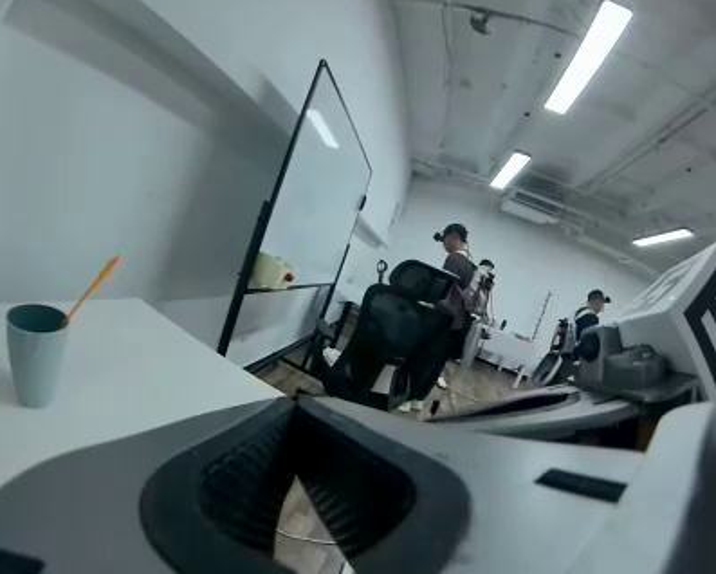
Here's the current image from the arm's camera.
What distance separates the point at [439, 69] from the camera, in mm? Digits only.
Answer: 2330
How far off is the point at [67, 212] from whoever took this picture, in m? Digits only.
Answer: 0.433
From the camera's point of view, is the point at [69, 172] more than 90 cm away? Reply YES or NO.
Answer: NO
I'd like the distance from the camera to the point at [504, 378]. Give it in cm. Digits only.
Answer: 441.6
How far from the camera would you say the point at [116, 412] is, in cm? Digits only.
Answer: 25.7
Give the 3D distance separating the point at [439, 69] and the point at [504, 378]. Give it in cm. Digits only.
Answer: 449.3
